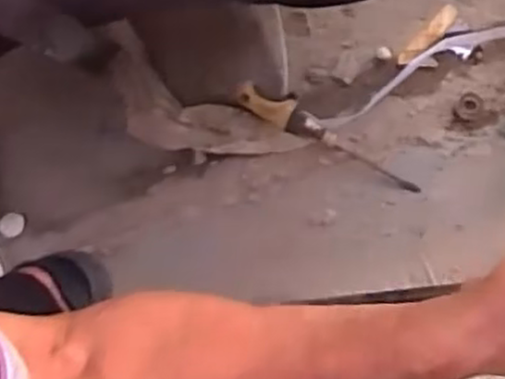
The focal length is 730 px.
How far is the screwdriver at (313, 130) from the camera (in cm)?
77.1
